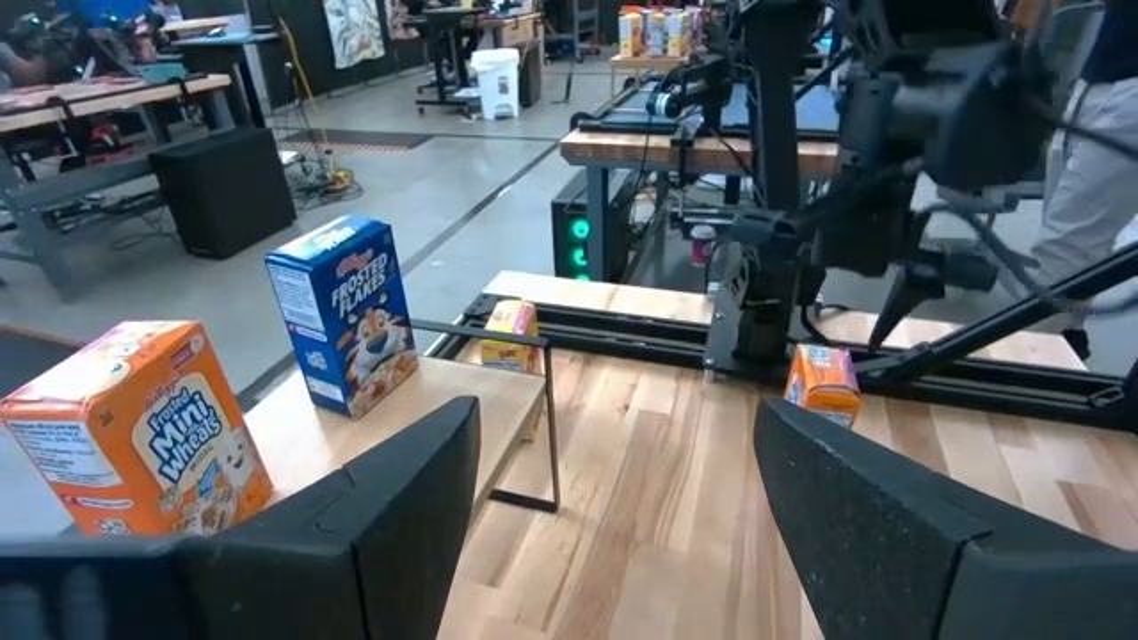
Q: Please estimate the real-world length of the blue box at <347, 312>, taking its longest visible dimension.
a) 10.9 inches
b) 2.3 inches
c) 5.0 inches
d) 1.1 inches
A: c)
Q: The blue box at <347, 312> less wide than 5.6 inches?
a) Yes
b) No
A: a)
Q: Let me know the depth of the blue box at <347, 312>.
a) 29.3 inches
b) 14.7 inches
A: b)
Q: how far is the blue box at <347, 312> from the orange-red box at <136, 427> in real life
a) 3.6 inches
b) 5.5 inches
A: b)
